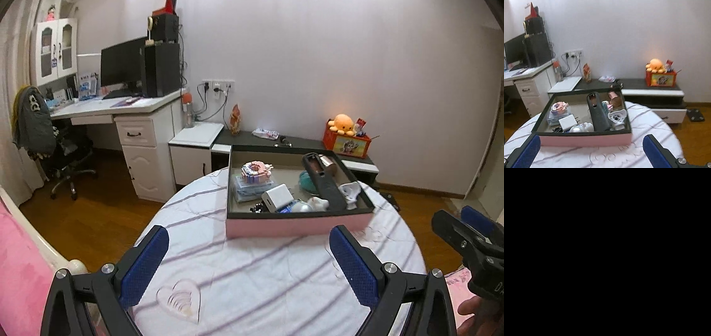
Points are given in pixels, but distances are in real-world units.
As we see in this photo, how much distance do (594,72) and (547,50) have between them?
0.66 m

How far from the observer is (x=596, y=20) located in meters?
1.26

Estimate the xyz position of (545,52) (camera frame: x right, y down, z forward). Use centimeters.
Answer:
(-72.3, -39.7, 130.0)

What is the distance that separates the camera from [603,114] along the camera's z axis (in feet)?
1.12

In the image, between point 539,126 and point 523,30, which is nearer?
point 539,126

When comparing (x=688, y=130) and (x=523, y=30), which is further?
(x=523, y=30)

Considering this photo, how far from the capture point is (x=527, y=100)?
1.16 meters

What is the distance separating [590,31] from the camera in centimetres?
132.1

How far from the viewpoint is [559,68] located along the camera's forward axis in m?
1.44

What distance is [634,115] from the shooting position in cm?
40.7

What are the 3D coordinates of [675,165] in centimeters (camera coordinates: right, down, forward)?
(5.0, 5.3, 6.2)

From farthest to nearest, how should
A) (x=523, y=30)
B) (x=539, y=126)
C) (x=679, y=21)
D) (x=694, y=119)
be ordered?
(x=523, y=30), (x=694, y=119), (x=679, y=21), (x=539, y=126)

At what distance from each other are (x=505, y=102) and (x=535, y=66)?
1055 millimetres

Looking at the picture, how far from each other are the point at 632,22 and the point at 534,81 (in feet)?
3.95

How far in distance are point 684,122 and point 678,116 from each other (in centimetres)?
24.4

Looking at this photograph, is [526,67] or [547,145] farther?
[526,67]

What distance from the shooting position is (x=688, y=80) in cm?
138.8

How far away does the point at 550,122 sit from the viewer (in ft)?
1.21

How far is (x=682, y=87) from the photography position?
143.9 cm

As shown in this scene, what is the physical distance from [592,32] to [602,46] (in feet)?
0.64

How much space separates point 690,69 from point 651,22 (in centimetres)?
75.7

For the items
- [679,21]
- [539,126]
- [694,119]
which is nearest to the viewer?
[539,126]

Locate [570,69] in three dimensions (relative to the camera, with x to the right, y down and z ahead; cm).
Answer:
(-47.6, -19.2, 153.7)
